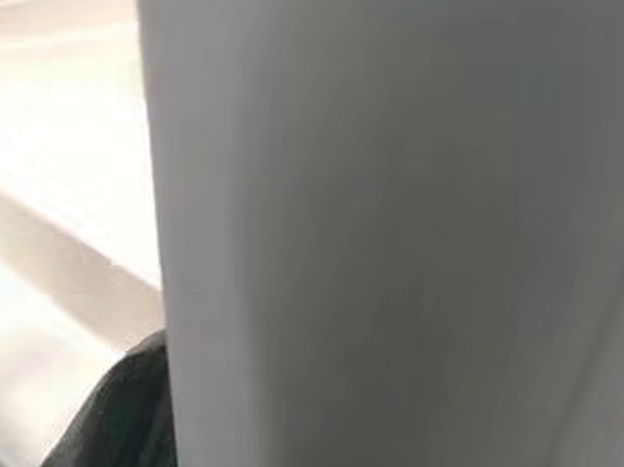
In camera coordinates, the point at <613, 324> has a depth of 2.3 inches.
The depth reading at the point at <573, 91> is 1.9 inches.
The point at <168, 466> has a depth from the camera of 2.3 inches.
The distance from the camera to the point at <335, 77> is 2.0 inches.
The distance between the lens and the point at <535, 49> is 1.9 inches.
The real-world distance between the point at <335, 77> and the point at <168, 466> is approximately 1.3 inches.
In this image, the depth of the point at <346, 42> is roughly 2.0 inches.
